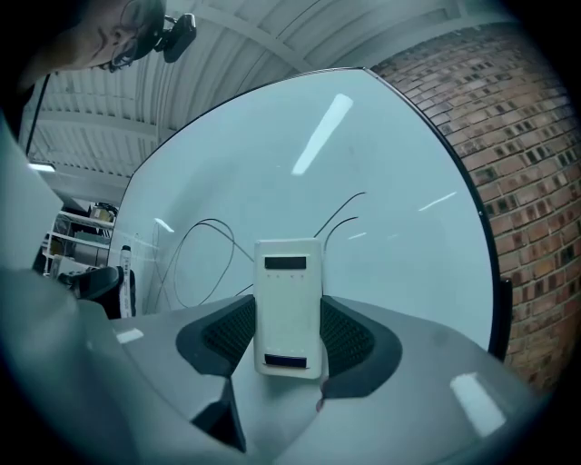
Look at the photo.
Tell me which of the surface at (174, 180) and the surface at (339, 198) sits nearer to the lens. surface at (339, 198)
The surface at (391, 191) is how far from the camera? (Unit: mm) Digits only. 135
How far from the surface at (339, 198) is the surface at (174, 180)? (Unit: mm) Digits only. 348
how far is it the surface at (295, 129) to the surface at (409, 160)
(Unit: mm) Digits only. 175
